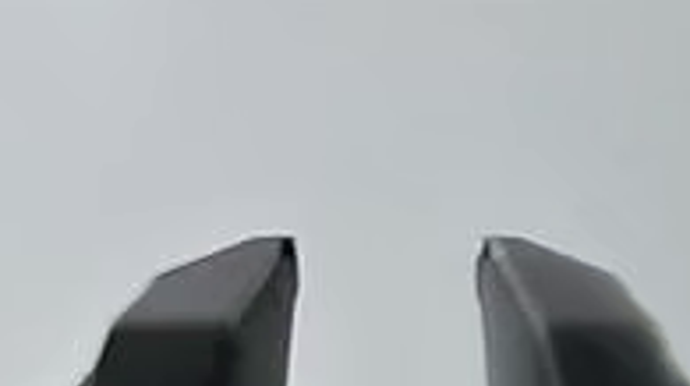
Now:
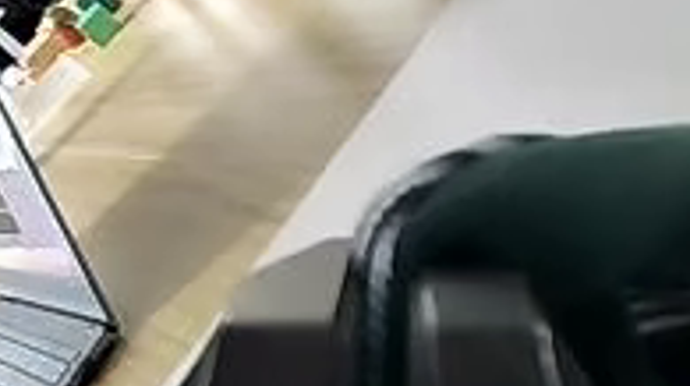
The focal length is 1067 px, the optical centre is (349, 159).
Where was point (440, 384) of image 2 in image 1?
on the gripper
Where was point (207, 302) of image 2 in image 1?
out of view
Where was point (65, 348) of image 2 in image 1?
out of view
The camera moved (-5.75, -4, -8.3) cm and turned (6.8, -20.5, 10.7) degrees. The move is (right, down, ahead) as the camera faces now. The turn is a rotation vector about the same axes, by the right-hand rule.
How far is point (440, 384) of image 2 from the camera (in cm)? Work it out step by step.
Same point in image 1: it moves with the camera, so can't triangulate
Depth by eye ≈ 7.5 cm
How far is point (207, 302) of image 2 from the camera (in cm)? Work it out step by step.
Same point in image 1: out of view, so can't triangulate
Depth by eye ≈ 59.5 cm
